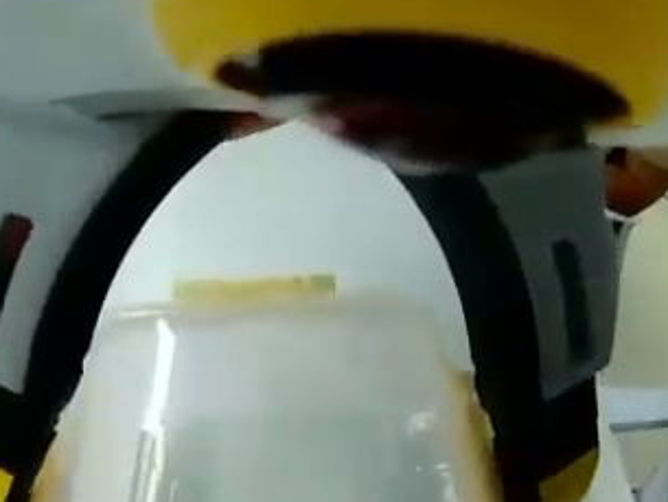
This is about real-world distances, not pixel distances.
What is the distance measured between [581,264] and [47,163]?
9.5cm

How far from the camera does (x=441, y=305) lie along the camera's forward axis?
0.286 metres

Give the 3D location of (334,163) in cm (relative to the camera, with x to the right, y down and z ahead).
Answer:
(0.1, -8.1, 42.3)

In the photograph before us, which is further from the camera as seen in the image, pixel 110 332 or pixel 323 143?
pixel 323 143

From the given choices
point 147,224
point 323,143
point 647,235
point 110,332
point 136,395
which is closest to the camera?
point 136,395

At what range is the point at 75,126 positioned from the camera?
2.38 inches

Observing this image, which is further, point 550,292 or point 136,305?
point 136,305

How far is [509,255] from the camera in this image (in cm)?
7.8

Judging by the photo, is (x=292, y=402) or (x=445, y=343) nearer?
(x=292, y=402)

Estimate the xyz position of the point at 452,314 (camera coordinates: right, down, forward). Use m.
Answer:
(0.074, 0.038, 0.281)

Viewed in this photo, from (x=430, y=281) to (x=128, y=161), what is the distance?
260 millimetres

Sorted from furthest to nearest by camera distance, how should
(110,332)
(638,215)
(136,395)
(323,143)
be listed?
(638,215) > (323,143) > (110,332) > (136,395)

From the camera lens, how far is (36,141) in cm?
6.1

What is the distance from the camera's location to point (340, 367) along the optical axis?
0.242 m

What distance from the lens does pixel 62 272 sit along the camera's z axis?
0.221 ft

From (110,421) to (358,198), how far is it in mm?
254

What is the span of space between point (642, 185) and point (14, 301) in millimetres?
954

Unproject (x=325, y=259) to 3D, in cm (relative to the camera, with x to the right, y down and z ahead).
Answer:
(-0.6, 0.6, 31.3)

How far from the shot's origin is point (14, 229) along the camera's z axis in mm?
64

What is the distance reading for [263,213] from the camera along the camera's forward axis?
0.351 metres

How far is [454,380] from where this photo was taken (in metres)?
0.241

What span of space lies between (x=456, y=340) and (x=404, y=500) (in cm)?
10.7

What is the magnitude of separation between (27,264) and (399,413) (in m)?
0.196
